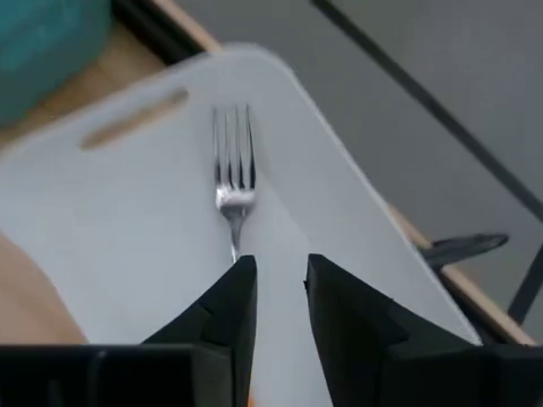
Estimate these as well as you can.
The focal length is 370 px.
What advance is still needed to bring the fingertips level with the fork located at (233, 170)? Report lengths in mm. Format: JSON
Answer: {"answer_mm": 116}
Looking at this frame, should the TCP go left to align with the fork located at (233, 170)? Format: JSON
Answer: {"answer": true}
